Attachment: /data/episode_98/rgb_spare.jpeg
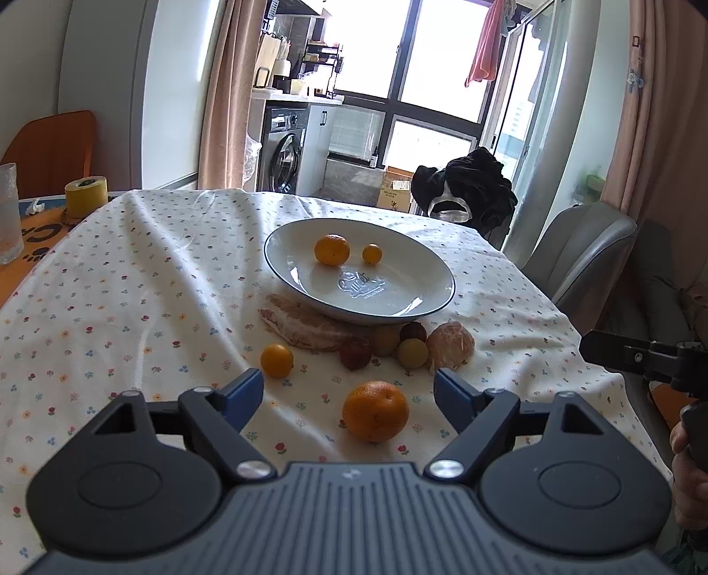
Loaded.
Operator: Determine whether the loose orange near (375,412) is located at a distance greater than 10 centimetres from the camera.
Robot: yes
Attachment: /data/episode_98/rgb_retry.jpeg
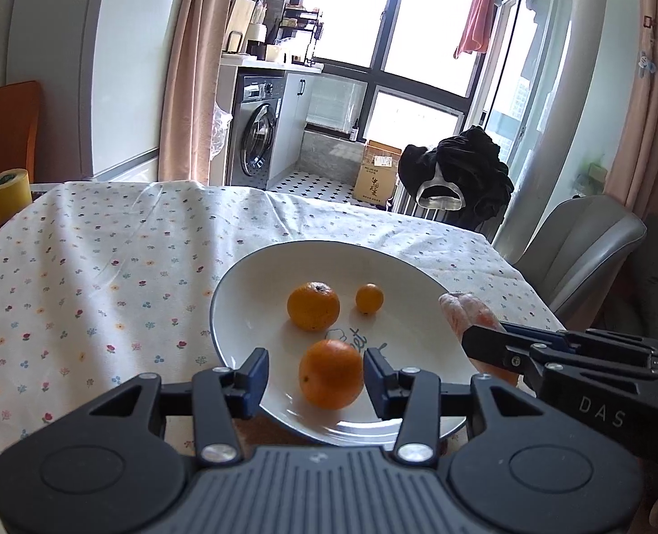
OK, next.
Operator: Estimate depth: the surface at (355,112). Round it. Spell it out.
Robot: two hundred sixty-four centimetres
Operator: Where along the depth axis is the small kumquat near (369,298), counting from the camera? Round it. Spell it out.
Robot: twenty-nine centimetres
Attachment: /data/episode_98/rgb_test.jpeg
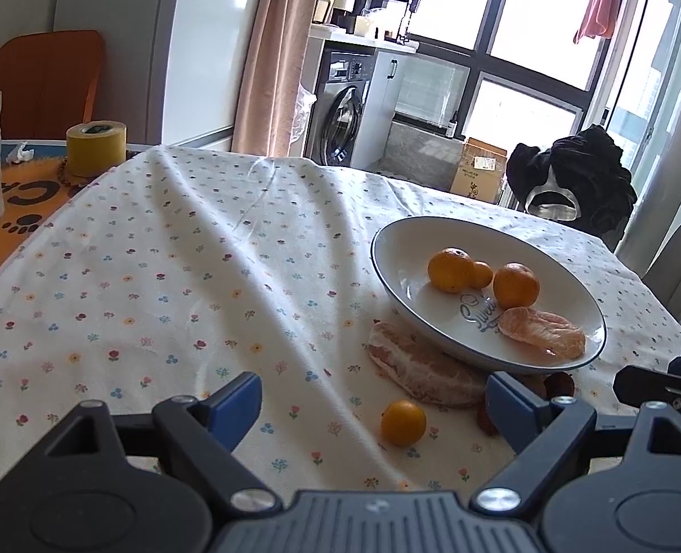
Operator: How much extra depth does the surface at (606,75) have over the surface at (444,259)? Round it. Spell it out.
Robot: one hundred sixty-seven centimetres
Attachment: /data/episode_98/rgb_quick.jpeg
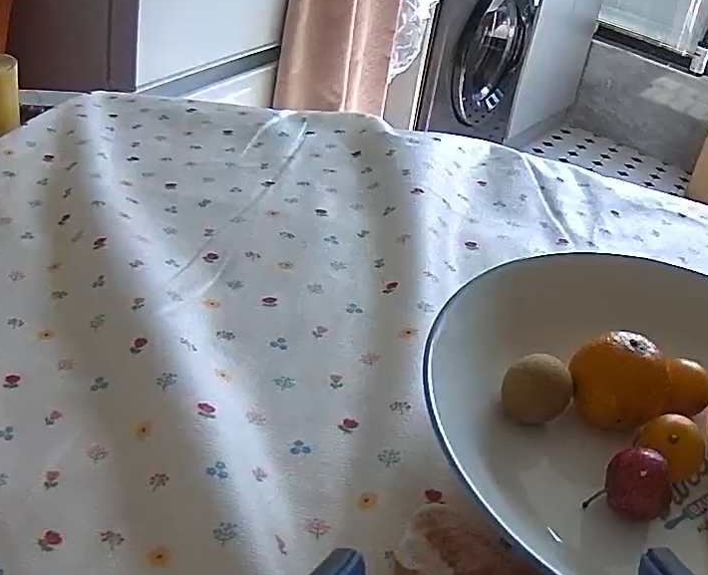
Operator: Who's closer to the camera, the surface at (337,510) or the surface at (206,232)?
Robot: the surface at (337,510)
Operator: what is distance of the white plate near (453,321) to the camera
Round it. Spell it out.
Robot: twenty-seven centimetres
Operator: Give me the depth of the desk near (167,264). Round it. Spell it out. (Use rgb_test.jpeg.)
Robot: thirty-two centimetres
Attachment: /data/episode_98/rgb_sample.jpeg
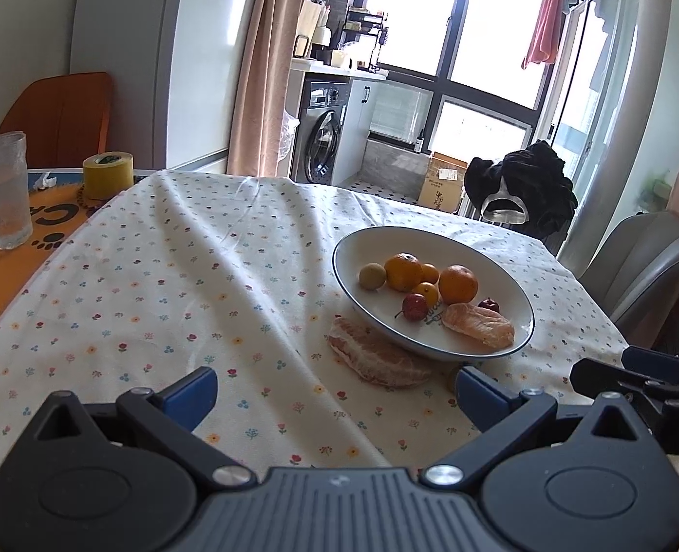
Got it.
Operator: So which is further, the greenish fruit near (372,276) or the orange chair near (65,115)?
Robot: the orange chair
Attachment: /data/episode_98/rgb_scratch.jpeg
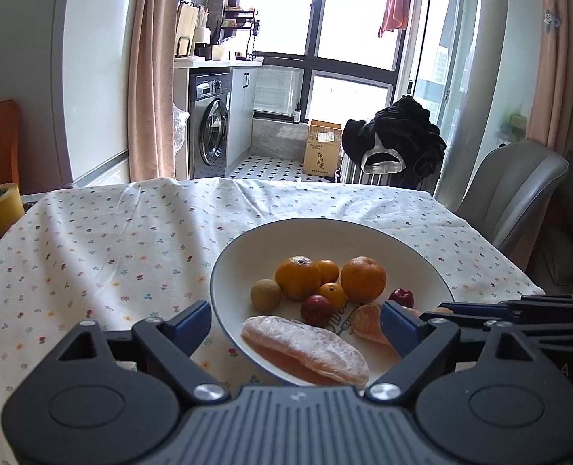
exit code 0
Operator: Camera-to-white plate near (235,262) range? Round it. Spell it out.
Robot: twenty-six centimetres
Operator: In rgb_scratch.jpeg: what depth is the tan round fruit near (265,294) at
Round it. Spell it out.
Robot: twenty-four centimetres
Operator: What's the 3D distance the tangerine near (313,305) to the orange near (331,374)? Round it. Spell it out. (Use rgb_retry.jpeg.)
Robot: eight centimetres
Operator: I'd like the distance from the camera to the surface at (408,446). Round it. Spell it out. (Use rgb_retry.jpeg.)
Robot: six centimetres
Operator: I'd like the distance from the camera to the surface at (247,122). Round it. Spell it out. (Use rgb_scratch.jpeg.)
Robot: two hundred fifty-four centimetres
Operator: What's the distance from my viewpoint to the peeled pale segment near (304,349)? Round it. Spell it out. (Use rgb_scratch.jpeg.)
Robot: nineteen centimetres
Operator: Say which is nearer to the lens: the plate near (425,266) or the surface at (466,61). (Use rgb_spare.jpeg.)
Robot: the plate near (425,266)
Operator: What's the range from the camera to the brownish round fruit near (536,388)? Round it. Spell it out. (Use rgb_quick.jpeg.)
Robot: twenty-six centimetres
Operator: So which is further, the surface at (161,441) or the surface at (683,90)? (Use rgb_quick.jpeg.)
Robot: the surface at (683,90)
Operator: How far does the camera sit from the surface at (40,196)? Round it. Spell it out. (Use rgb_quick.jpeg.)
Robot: thirty-nine centimetres
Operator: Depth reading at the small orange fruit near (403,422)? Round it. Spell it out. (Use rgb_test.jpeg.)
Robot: twenty-one centimetres
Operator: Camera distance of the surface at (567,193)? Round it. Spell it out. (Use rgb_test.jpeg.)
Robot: one hundred fifteen centimetres
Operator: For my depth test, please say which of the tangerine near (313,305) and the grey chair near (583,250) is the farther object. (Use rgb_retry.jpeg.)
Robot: the grey chair
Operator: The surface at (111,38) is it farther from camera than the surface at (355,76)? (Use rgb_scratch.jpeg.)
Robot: no
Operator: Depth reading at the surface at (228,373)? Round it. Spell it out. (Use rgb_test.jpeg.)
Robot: twenty-four centimetres
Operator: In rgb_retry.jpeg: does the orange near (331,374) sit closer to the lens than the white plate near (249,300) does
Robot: yes
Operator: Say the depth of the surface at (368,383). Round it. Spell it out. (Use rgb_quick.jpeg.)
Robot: twenty-nine centimetres
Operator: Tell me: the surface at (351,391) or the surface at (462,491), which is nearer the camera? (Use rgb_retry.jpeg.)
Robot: the surface at (462,491)
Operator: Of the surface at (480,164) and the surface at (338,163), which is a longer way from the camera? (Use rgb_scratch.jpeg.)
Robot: the surface at (338,163)
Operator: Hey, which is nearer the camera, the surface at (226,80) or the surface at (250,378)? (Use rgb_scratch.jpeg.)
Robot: the surface at (250,378)
